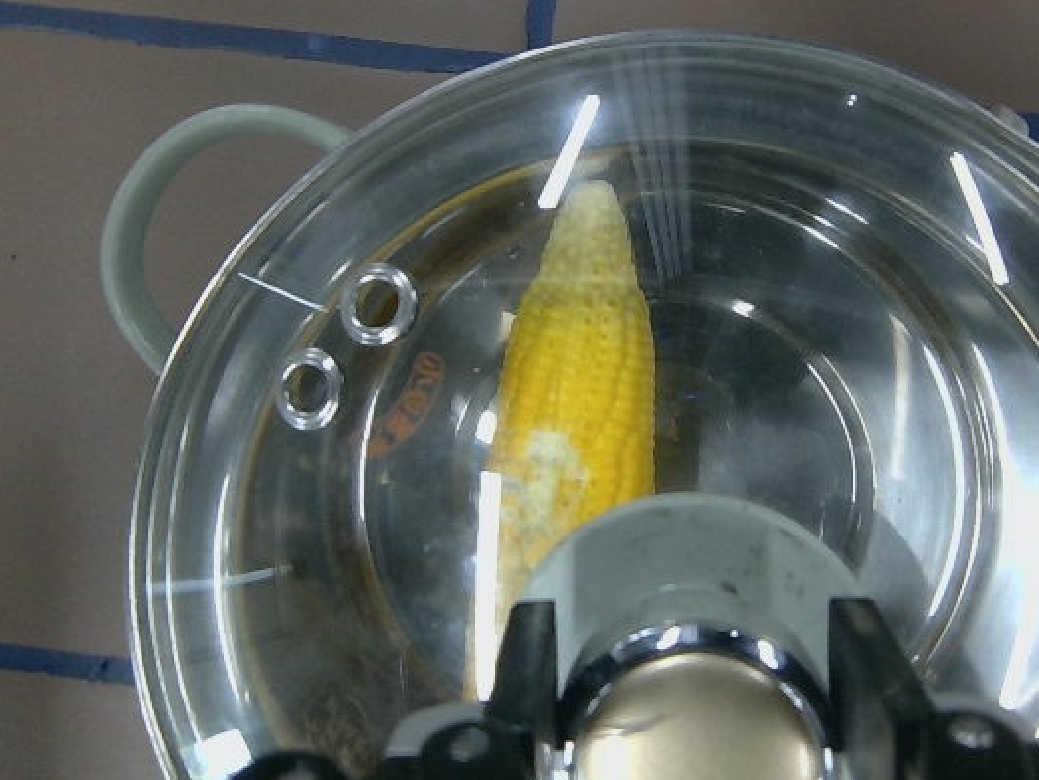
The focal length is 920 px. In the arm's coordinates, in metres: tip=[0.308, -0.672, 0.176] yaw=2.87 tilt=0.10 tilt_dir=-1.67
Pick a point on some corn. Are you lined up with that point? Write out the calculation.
Corn: pixel (572, 442)
Spot straight below the gripper: (691, 650)
Offset right in the picture ≈ -0.026 m
Offset up in the picture ≈ 0.025 m
Picture right, in the arm's axes = (cos(yaw), sin(yaw)) = (cos(2.87), sin(2.87)) = (-0.963, 0.268)
Picture up, in the arm's axes = (-sin(yaw), cos(yaw)) = (-0.268, -0.963)
Move = offset right × picture right + offset up × picture up = -0.026 × (-0.963, 0.268) + 0.025 × (-0.268, -0.963) = (0.018, -0.031) m
New position = tip + move = (0.308, -0.672) + (0.018, -0.031) = (0.326, -0.703) m
Length of the move = √(0.018² + (-0.031)²) = 0.036 m
Lined up (within 0.02 m)? 0.036 ≥ 0.02, so no
